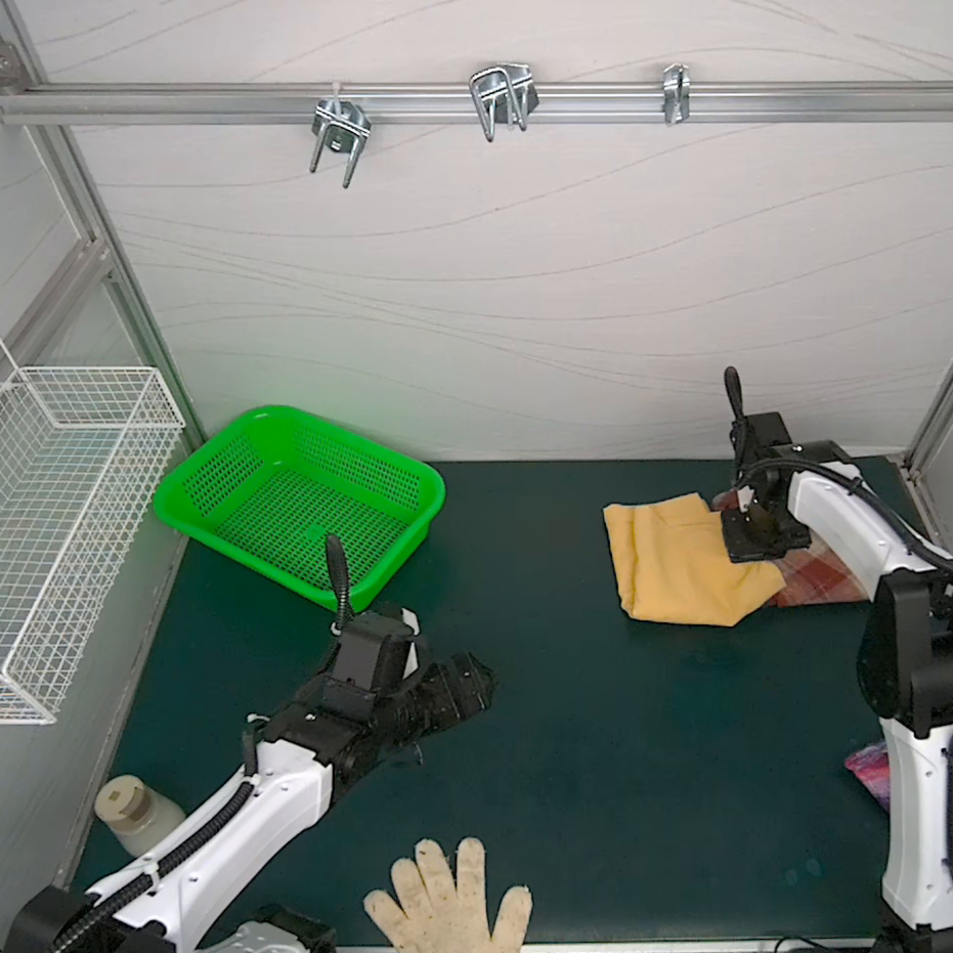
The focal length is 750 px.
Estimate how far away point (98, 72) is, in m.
0.822
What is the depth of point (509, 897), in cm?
81.0
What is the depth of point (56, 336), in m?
0.834
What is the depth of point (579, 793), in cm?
89.3
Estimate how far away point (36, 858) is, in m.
0.832
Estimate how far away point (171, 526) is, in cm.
104.5
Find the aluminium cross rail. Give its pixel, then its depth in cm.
(12, 102), 78.5 cm
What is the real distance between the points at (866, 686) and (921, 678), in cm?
5.1
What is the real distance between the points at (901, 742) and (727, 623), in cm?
41.8
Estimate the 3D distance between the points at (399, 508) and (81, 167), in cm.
58.1
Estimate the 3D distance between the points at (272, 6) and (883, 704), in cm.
89.7
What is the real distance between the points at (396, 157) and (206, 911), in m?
0.799
